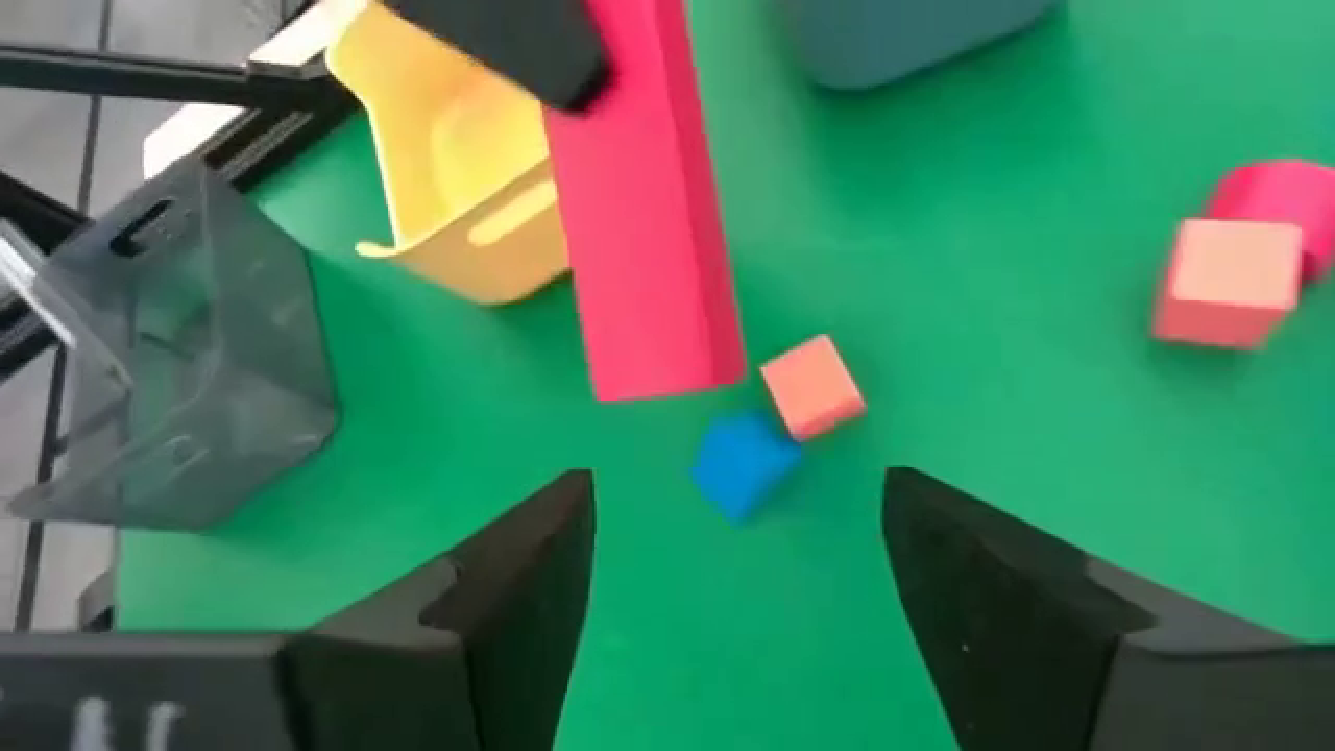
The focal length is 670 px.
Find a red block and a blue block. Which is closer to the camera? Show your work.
Red block: pixel (637, 197), depth ≈ 11.2 cm
Blue block: pixel (747, 457), depth ≈ 25.9 cm
Comparison: 11.2 < 25.9
Answer: red block
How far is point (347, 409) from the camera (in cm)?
38.0
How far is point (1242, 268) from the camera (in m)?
0.21
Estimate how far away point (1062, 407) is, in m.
0.24
